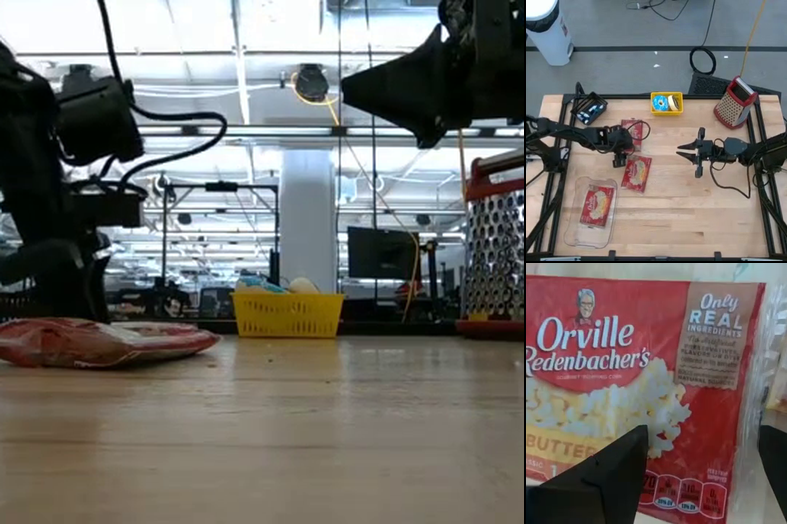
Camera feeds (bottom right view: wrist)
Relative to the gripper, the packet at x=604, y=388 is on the left.
